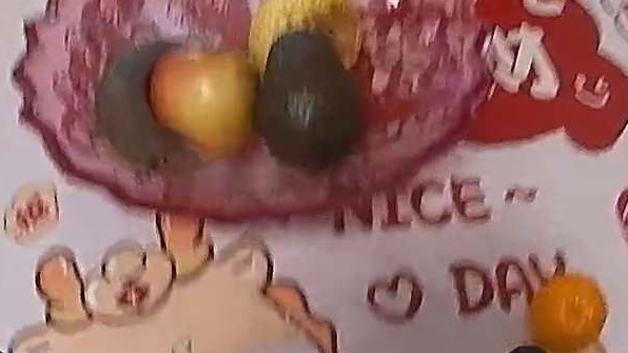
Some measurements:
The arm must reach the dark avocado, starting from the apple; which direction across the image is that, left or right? right
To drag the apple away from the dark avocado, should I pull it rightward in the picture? no
